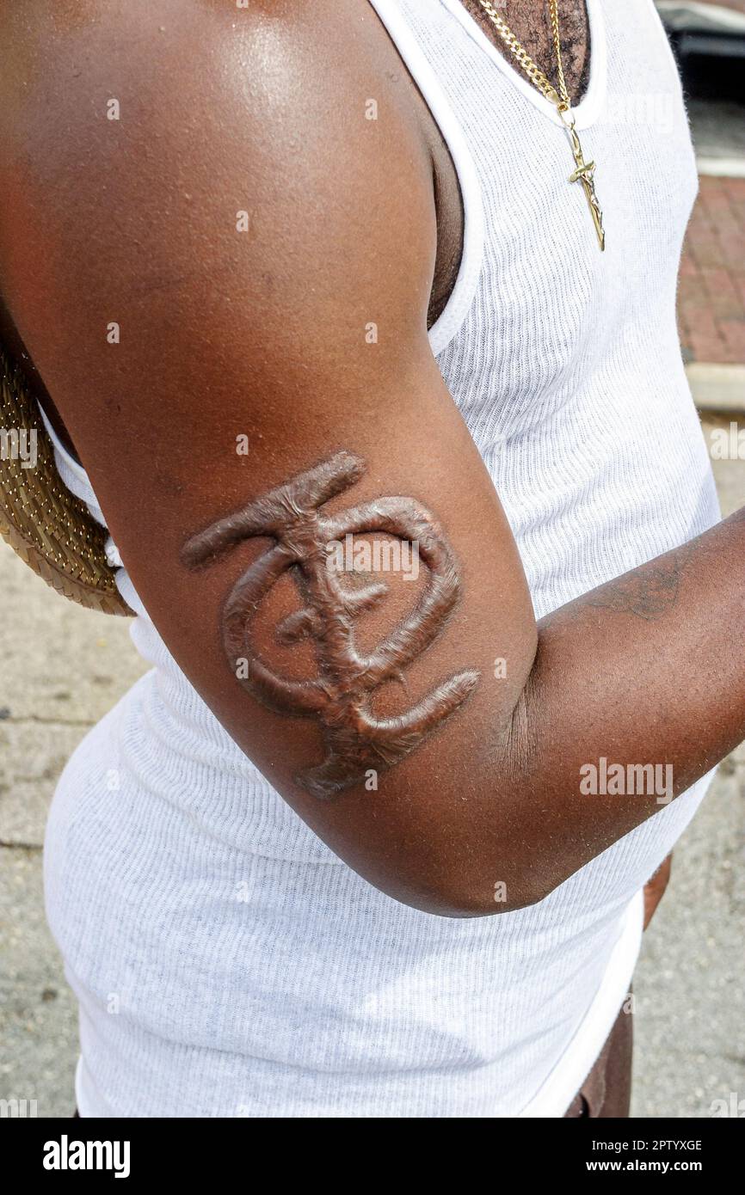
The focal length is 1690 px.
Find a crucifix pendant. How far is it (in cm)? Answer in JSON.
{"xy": [585, 178], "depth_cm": 55.7}
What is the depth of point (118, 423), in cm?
46.1
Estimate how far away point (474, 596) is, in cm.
49.2
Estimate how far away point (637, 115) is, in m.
0.60
